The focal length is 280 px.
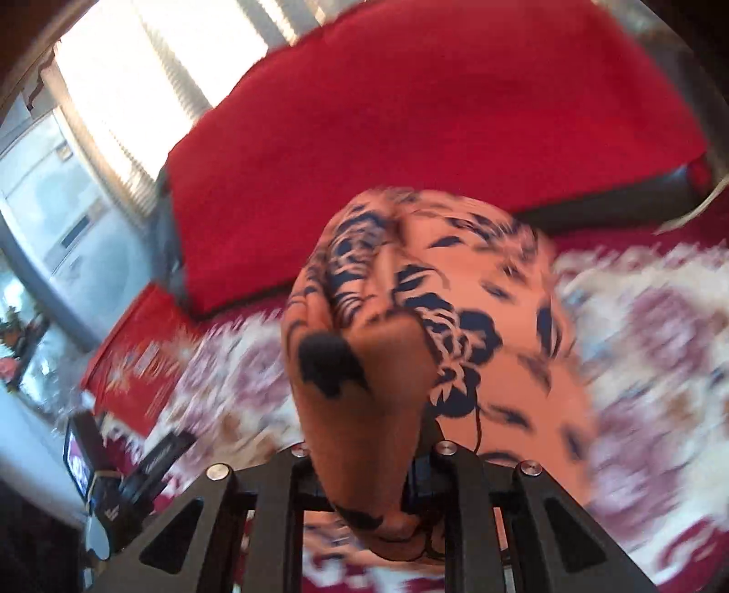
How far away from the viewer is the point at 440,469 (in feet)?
0.244

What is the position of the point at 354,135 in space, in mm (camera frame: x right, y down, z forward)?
(-24, -301, 393)

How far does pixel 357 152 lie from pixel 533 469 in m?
0.467

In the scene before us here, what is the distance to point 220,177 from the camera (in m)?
0.517

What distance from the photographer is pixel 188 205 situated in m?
0.582

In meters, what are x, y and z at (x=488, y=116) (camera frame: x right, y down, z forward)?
(0.175, -0.299, 0.309)

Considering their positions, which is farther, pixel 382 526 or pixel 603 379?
pixel 603 379

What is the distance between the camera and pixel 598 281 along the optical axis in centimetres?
23.5

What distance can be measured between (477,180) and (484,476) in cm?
39.5

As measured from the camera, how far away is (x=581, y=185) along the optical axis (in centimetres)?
28.9

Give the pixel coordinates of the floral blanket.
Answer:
[647,329]

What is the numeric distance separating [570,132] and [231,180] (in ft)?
2.113

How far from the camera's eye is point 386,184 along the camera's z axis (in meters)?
0.404

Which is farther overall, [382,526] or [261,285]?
[261,285]

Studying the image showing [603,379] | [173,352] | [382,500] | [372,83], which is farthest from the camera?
[173,352]

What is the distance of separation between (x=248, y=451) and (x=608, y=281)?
1.550 ft

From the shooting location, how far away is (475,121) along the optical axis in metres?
0.319

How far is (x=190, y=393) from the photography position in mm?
439
